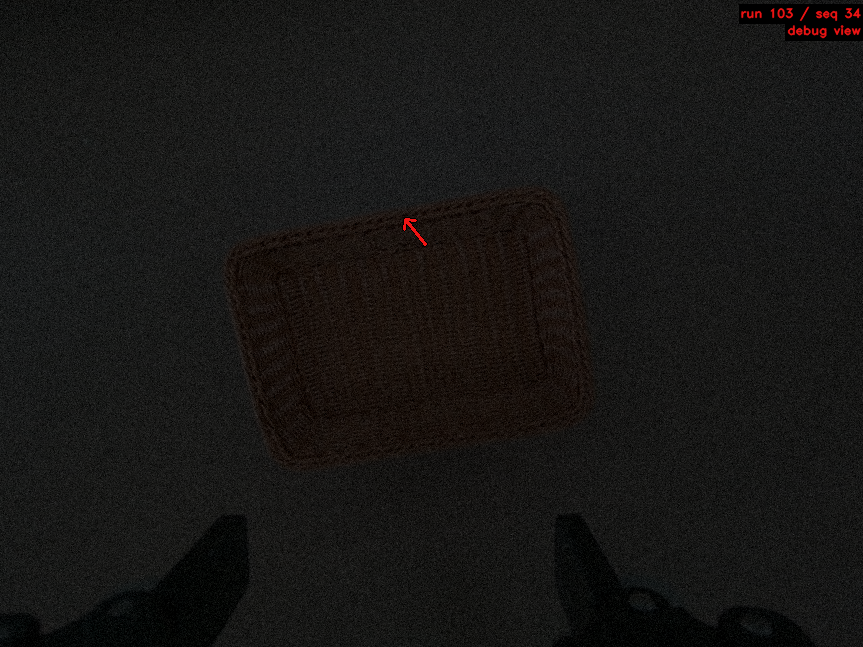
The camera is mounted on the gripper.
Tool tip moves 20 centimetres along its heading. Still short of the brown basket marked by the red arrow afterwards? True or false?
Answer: True.
